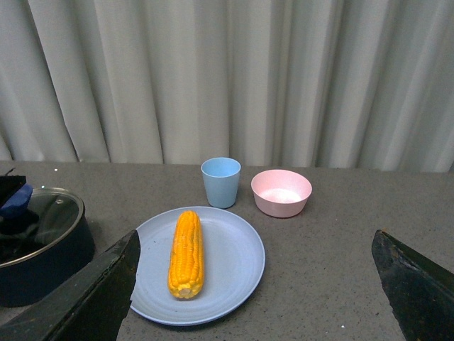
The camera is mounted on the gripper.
(1) How far apart are the fingertips and the pot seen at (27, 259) in millimetres?
Solution: 372 millimeters
(2) What's the approach-axis offset to the corn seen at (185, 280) from the fingertips in millimetres?
Solution: 174 millimeters
(3) If I want the fingers aimed exactly at the corn, how do I shift them without going forward in millimetres?
Solution: Left: 64 millimeters, down: 236 millimeters
